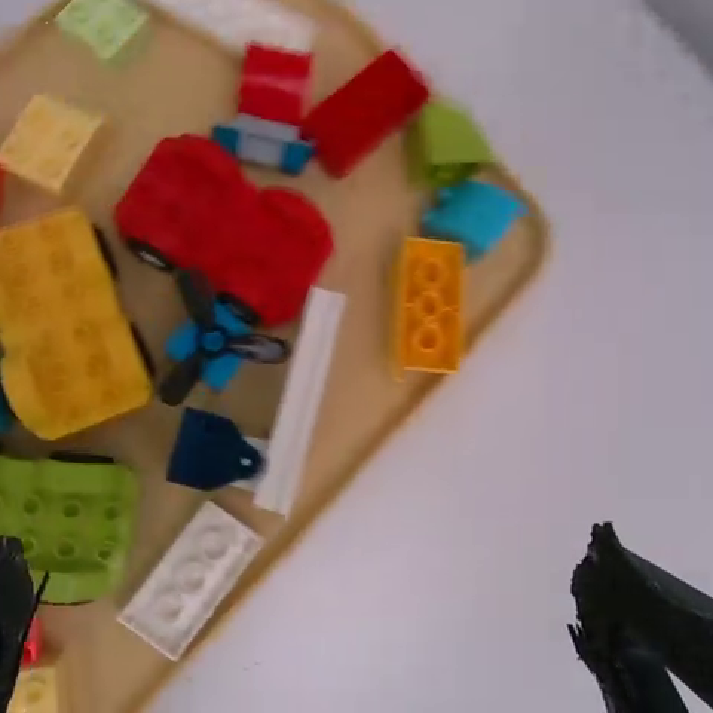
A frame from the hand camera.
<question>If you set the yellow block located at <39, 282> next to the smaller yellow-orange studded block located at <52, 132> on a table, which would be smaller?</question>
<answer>The smaller yellow-orange studded block</answer>
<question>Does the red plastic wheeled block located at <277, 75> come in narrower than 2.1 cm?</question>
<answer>No</answer>
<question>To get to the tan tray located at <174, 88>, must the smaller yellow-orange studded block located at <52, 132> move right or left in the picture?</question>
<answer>Right</answer>
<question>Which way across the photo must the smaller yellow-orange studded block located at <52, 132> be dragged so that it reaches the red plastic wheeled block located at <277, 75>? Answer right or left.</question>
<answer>Right</answer>
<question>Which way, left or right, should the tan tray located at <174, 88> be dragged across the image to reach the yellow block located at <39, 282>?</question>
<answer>Left</answer>
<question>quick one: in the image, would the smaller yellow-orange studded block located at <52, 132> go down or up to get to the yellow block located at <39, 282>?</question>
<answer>Down</answer>
